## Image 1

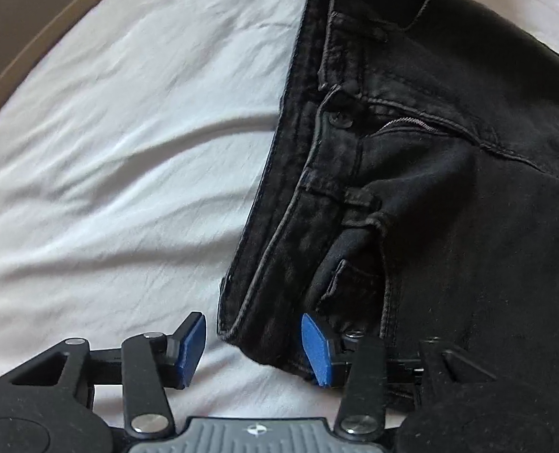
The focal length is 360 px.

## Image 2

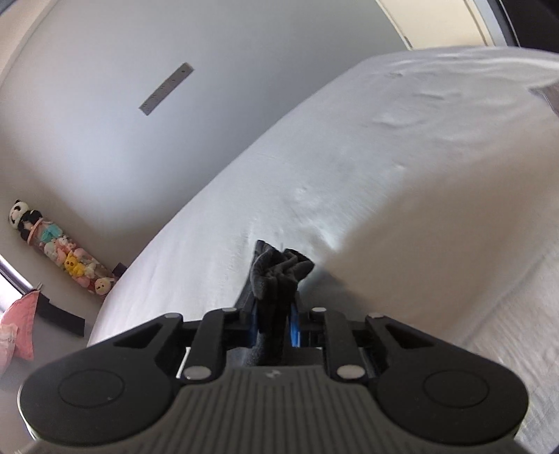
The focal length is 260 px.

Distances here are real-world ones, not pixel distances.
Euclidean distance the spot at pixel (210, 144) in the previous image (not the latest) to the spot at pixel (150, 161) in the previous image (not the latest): 4.5 centimetres
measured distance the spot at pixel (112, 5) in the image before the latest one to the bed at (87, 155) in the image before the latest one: 22.2 centimetres
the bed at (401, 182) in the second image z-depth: 31.9 centimetres
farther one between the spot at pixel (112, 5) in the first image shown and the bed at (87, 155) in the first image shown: the spot at pixel (112, 5) in the first image shown
